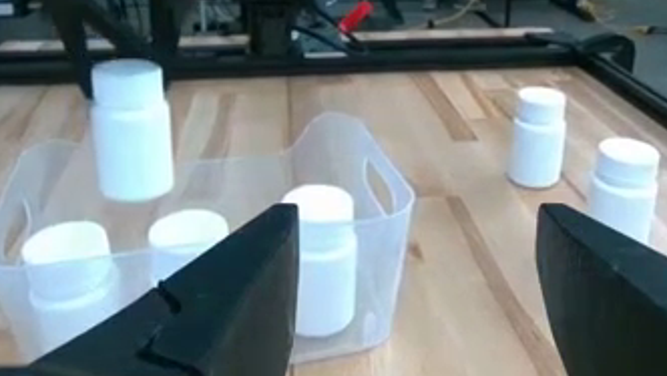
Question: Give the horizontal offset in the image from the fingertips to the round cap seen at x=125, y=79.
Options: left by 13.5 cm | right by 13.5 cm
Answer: left by 13.5 cm

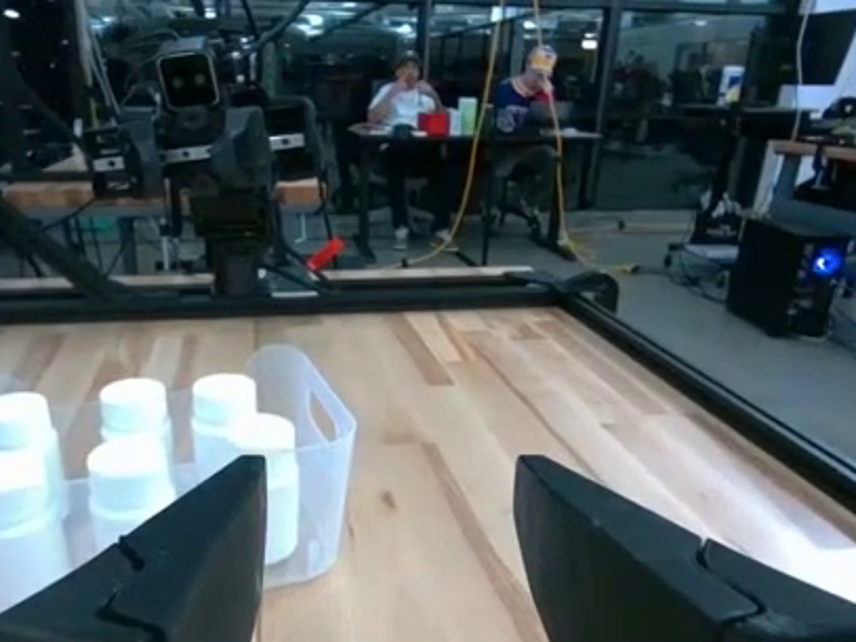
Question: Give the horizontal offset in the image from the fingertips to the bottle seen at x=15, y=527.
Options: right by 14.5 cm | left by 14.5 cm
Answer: left by 14.5 cm

